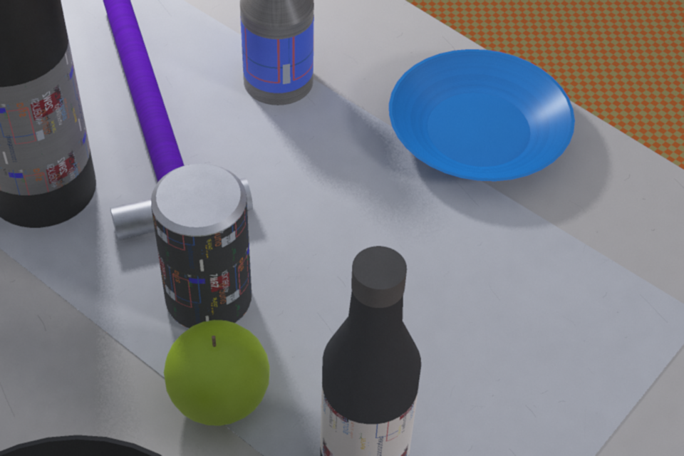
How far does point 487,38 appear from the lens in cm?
206.8

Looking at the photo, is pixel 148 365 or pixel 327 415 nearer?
pixel 327 415

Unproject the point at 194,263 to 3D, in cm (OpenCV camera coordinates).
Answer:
(-10.3, 2.4, 83.6)

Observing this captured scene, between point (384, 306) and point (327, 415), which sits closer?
point (384, 306)

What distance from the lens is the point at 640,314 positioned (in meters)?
0.926

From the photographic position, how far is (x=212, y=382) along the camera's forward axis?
0.806 metres

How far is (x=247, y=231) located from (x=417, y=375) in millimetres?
196

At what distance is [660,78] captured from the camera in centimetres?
201.5

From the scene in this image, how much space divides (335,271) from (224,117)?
0.193 metres

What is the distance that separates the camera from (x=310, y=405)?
0.867 m

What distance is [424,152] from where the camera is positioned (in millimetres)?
1006

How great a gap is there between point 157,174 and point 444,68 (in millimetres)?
276

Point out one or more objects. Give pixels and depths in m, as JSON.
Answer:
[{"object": "bottle", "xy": [371, 365], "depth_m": 0.694}]

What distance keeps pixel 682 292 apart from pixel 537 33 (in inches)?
47.35

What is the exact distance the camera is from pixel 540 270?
95.1cm

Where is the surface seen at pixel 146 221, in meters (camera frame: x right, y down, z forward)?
(-0.154, -0.005, 0.945)

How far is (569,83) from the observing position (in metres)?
2.002

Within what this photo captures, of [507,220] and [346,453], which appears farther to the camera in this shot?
[507,220]
